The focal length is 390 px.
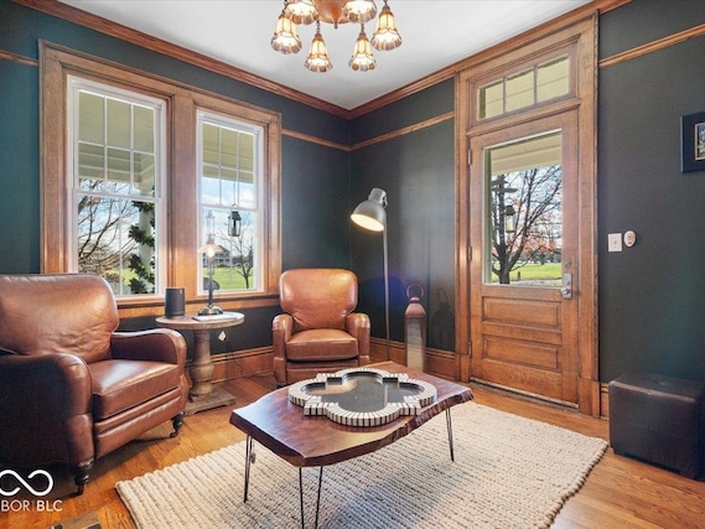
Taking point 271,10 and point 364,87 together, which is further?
point 364,87

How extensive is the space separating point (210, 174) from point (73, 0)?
1488 millimetres

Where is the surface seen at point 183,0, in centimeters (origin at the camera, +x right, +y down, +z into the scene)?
(-117, -183, 273)

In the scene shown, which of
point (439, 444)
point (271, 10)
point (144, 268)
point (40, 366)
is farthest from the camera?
point (144, 268)

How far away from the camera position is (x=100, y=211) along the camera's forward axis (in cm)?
315

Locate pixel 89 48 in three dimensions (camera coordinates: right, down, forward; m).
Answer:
(-1.96, -1.61, 2.96)

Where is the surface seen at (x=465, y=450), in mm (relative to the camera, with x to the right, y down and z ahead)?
(643, 1058, 2208)

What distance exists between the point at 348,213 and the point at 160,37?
2.45m

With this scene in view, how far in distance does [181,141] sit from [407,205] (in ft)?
7.20

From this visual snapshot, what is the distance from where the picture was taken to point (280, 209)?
405 cm

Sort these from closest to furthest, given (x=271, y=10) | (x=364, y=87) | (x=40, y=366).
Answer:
(x=40, y=366), (x=271, y=10), (x=364, y=87)

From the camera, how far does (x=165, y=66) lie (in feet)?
10.9

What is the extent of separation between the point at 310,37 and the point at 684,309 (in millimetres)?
3295

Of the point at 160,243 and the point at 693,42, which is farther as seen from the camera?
the point at 160,243

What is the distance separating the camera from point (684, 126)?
7.63ft

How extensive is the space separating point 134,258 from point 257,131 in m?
1.69

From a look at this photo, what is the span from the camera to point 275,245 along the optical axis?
4.02 m

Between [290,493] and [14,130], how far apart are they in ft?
9.59

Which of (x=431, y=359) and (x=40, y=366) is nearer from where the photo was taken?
(x=40, y=366)

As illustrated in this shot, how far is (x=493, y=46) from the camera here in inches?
128

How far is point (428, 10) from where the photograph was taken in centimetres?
279

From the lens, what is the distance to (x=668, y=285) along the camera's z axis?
95.0 inches

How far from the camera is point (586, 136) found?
2.76 metres
